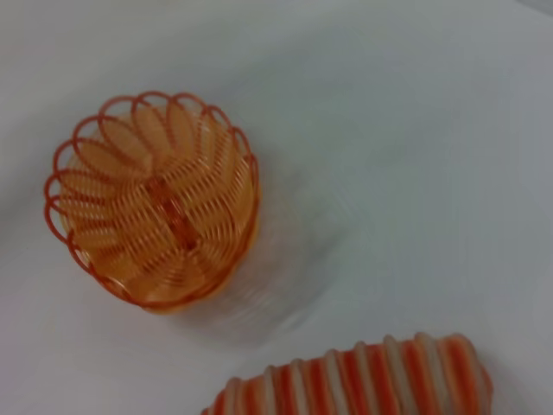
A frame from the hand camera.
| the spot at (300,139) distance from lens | 15.3 inches |
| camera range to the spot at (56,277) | 14.4 inches |
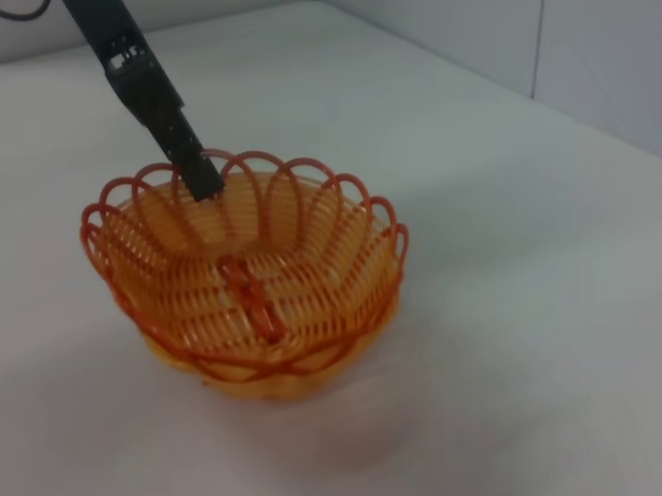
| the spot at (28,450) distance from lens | 14.0 inches |
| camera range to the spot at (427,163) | 22.6 inches |
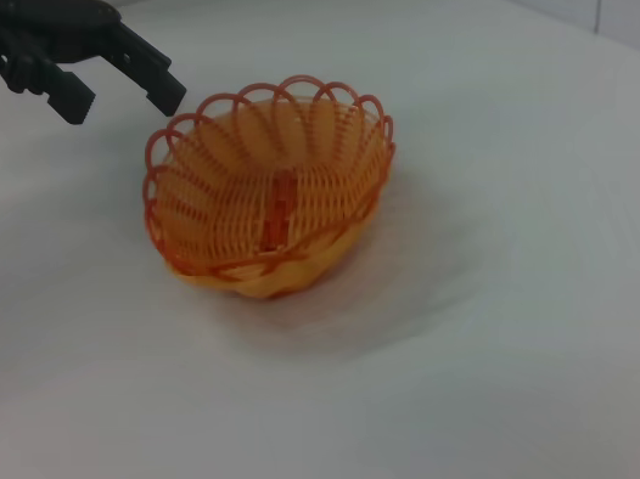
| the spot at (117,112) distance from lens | 21.9 inches |
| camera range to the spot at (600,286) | 13.3 inches |
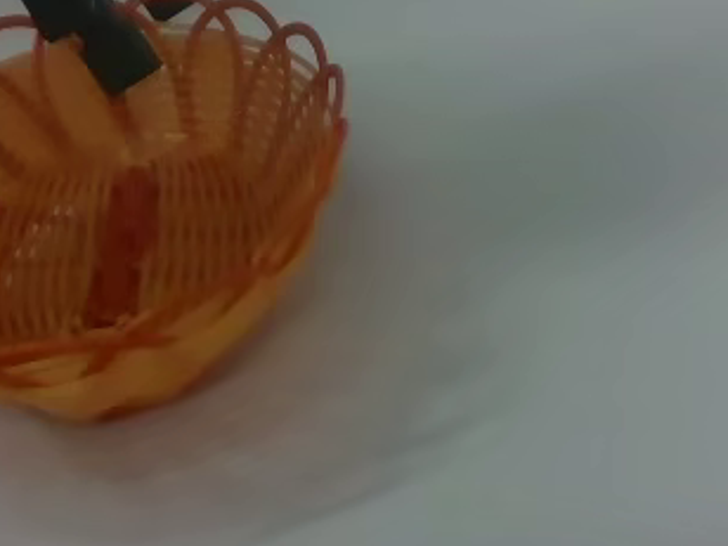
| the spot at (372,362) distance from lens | 14.4 inches |
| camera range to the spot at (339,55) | 19.9 inches |
